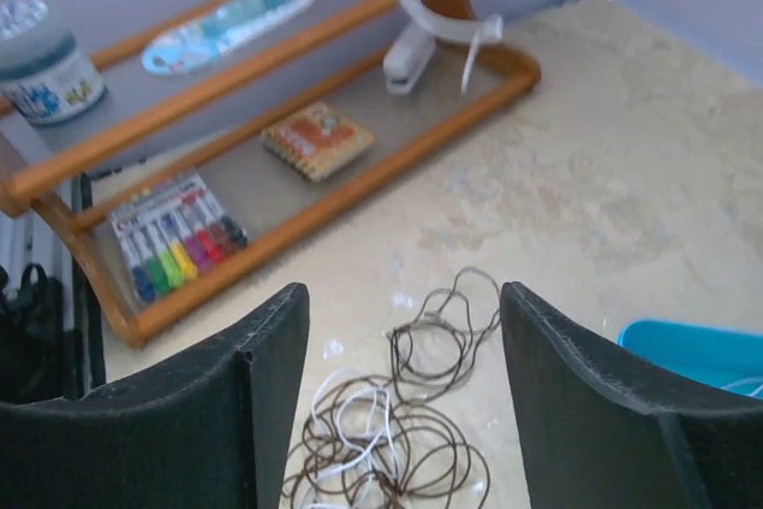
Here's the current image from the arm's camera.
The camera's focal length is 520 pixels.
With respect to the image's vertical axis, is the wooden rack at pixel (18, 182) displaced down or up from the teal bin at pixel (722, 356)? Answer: up
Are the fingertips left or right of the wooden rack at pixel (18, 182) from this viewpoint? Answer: right
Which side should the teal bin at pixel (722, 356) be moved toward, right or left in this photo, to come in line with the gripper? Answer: left
